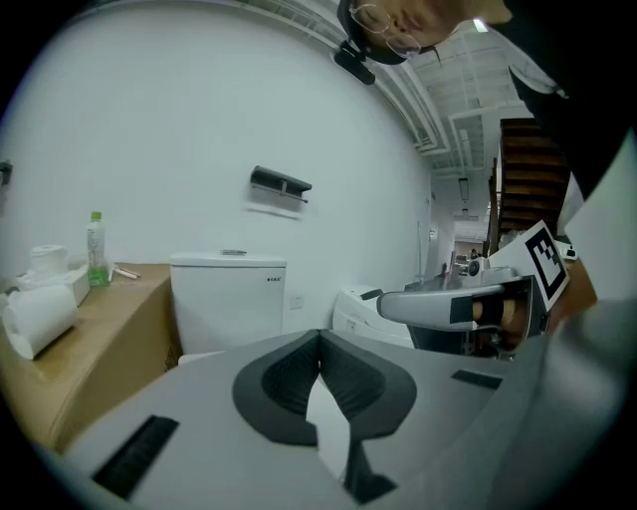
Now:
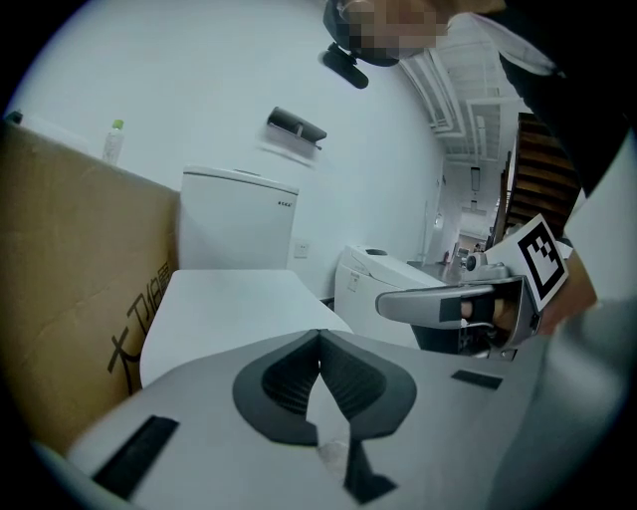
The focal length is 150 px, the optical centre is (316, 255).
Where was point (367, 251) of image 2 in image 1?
[362, 296]
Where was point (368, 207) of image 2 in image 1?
[360, 245]
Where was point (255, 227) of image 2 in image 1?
[247, 307]
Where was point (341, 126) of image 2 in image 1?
[326, 171]
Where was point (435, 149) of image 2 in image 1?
[421, 168]
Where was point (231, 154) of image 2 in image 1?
[217, 221]
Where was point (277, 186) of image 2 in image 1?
[264, 265]
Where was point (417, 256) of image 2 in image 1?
[414, 278]
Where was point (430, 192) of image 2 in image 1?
[420, 212]
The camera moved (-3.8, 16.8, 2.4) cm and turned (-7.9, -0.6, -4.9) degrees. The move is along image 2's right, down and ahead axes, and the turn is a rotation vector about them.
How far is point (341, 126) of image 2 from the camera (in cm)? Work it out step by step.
Match in image 1: (326, 171)
Lens distortion: too large to triangulate
Depth by eye ≈ 76.5 cm
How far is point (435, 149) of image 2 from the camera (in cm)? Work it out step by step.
Match in image 1: (421, 168)
Lens distortion: too large to triangulate
Depth by eye ≈ 176.0 cm
